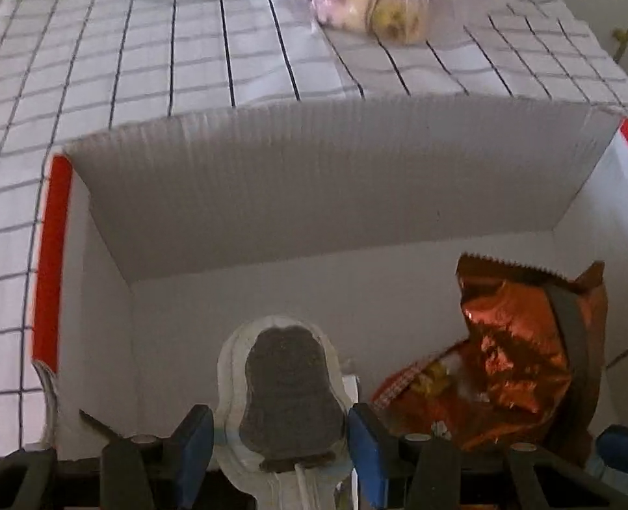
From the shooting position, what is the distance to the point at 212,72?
0.363m

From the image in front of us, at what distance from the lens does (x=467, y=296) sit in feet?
0.594

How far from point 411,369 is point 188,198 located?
0.429 ft

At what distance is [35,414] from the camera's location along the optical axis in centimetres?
21.5

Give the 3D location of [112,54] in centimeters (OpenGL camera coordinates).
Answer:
(-17.2, 18.0, -37.7)

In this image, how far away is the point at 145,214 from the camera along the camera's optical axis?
0.215m

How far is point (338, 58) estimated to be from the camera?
367 mm

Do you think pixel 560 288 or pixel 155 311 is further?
pixel 155 311

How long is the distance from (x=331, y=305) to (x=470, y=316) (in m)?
0.093

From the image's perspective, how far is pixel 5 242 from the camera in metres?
0.269

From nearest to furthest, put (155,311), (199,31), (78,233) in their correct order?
(78,233) → (155,311) → (199,31)

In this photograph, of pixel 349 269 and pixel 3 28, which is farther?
pixel 3 28

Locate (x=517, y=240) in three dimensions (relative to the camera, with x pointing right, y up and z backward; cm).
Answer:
(12.9, 1.1, -28.9)

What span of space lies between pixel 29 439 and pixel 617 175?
340 mm

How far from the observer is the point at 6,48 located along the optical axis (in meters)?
0.386

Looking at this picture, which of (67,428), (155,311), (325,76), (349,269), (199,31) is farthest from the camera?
(199,31)

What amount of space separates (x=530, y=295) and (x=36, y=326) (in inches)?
6.89

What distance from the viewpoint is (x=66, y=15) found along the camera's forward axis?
0.422 metres

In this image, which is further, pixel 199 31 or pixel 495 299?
pixel 199 31

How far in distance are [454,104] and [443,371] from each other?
0.117 m

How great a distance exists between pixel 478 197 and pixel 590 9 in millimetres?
616

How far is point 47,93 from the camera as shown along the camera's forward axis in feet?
1.146

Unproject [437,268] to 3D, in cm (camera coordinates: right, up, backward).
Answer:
(7.1, -0.7, -27.4)
